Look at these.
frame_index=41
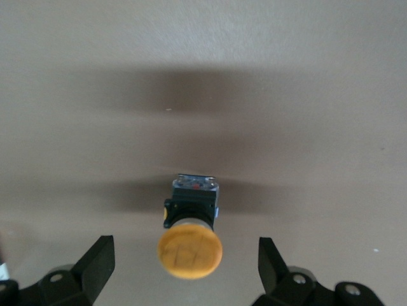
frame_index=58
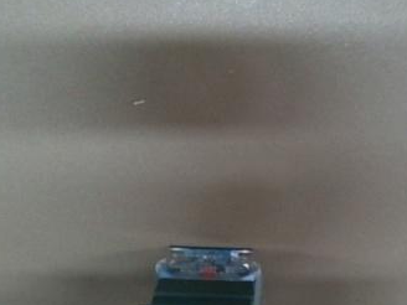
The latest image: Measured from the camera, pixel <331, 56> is sixteen centimetres away.
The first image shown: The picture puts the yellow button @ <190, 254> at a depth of fourteen centimetres.
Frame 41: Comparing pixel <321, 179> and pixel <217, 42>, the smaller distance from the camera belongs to pixel <217, 42>.
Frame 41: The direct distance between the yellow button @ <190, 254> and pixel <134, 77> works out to thirteen centimetres.
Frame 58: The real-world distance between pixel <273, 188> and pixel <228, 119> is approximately three centimetres.
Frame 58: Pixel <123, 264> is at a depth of eighteen centimetres.
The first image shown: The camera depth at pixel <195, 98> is nineteen centimetres.
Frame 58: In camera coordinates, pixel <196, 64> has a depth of seventeen centimetres.
